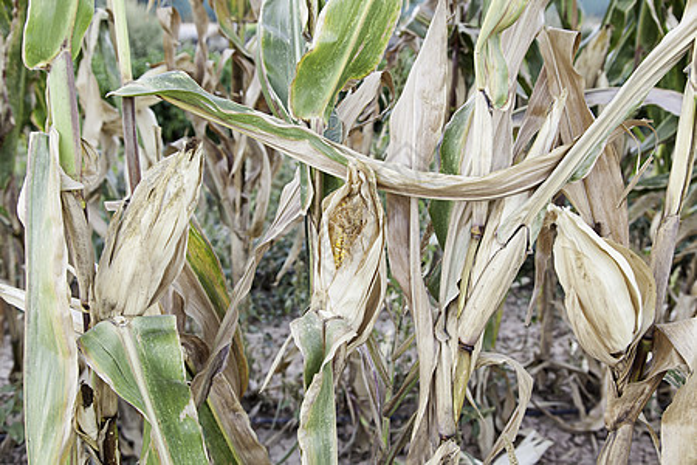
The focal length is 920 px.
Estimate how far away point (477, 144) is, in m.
1.107
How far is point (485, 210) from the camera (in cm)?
113.5
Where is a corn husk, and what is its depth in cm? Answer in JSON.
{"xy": [352, 254], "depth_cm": 108.5}
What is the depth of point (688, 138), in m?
1.153
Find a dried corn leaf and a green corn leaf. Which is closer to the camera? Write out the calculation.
Dried corn leaf: pixel (245, 284), depth ≈ 121.5 cm
Green corn leaf: pixel (338, 152), depth ≈ 107.7 cm
Depths: 107.7 < 121.5
Closer to the camera: green corn leaf
